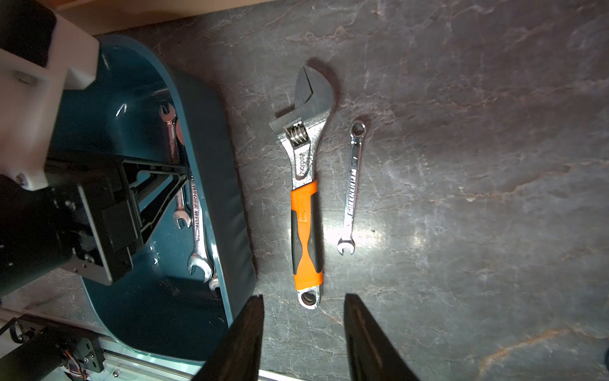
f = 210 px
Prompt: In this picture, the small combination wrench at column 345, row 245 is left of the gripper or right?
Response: right

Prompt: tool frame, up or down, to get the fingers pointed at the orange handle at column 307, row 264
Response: down

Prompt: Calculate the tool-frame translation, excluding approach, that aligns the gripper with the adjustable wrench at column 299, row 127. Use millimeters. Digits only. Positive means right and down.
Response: (-3, -51)

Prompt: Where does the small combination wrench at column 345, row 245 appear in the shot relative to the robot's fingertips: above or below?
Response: above

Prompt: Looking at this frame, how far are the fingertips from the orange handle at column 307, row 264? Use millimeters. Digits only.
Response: 103

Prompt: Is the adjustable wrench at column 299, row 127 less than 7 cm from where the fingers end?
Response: nope

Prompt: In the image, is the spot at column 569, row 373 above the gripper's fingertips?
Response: nope

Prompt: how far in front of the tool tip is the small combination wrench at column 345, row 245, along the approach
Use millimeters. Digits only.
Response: 91

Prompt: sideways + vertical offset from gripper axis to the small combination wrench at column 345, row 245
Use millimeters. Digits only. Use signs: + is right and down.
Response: (39, 43)

